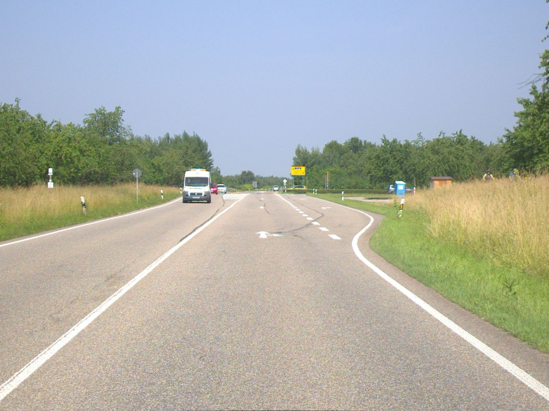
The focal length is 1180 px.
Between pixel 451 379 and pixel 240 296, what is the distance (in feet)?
21.9

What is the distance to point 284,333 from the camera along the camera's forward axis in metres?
12.0

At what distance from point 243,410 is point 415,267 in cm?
1351

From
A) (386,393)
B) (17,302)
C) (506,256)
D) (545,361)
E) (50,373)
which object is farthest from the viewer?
(506,256)

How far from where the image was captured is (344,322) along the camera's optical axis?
13065mm

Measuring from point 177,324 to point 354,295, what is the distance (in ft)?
13.6

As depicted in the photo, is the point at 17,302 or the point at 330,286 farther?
the point at 330,286

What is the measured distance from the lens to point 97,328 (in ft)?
39.8

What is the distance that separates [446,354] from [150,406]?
11.6 feet

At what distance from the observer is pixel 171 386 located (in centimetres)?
882

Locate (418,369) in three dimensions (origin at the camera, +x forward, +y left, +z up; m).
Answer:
(9.90, -1.21, -1.37)

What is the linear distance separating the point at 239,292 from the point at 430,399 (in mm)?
8071

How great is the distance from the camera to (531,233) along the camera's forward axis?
2086 centimetres

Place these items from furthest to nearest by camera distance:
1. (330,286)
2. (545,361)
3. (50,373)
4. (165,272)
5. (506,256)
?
1. (506,256)
2. (165,272)
3. (330,286)
4. (545,361)
5. (50,373)

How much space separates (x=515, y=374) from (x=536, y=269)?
34.4ft

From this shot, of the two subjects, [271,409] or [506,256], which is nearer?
[271,409]

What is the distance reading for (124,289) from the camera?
648 inches

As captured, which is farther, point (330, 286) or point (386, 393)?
point (330, 286)

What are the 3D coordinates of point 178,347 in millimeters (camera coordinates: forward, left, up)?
(10948, 896, -1312)

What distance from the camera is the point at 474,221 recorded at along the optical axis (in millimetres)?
29621

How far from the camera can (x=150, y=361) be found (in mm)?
10030

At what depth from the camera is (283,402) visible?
8.16 m

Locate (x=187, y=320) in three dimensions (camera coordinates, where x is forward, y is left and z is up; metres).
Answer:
(13.15, 0.97, -1.27)
